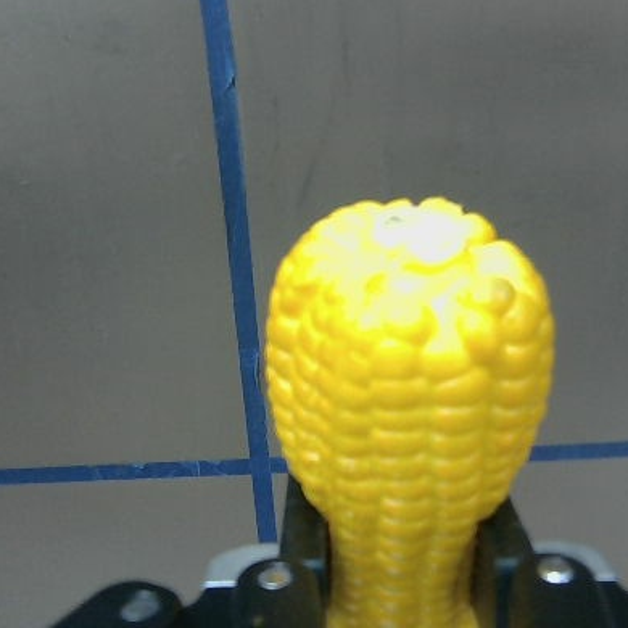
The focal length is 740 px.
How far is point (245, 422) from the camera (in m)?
0.358
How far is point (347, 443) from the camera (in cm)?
11.5
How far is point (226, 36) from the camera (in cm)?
28.9
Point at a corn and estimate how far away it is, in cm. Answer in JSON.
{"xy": [413, 322], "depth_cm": 10.8}
